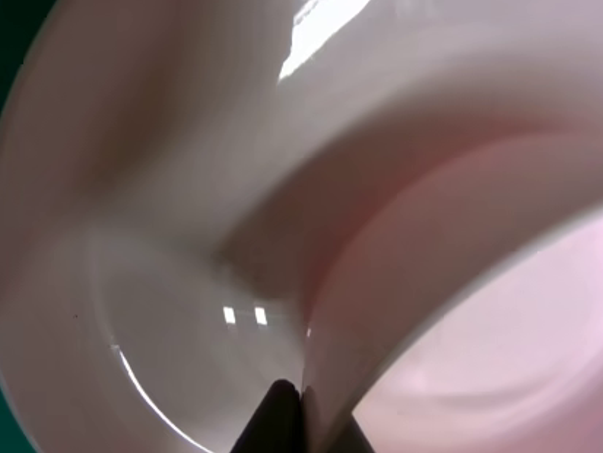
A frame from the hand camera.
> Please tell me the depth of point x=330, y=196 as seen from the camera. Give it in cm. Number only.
10.9
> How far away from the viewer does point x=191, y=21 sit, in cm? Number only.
8.6
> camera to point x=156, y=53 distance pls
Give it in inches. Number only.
3.4
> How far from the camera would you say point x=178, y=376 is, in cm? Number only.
11.7
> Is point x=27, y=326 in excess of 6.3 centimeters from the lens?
yep
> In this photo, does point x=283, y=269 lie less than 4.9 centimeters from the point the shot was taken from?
nope
